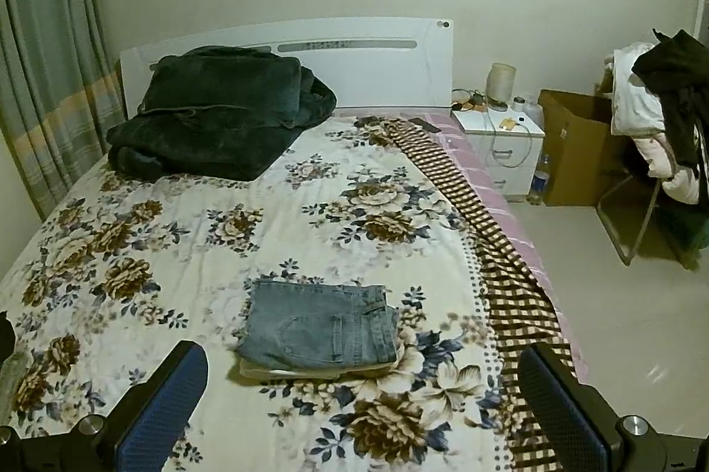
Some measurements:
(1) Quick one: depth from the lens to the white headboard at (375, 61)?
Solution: around 5.7 ft
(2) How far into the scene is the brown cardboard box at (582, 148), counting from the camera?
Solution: around 5.6 ft
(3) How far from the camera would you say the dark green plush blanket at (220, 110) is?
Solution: around 4.5 ft
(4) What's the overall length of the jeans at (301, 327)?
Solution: around 1.0 ft
